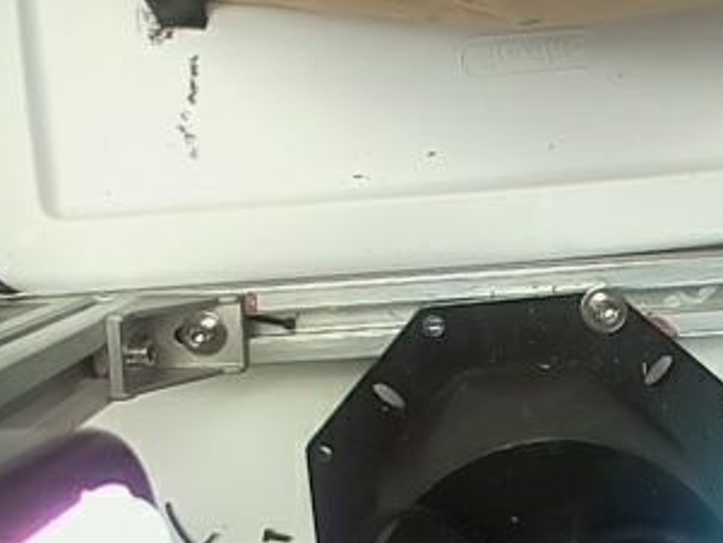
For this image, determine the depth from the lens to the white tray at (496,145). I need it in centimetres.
25.4 cm.

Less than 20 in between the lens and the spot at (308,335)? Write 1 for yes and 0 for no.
1

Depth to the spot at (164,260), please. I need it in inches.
10.9 in.

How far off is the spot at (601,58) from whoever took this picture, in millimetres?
245 mm.

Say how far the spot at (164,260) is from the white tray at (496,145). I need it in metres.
0.119 m.

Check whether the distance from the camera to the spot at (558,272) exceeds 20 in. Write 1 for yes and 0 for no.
0

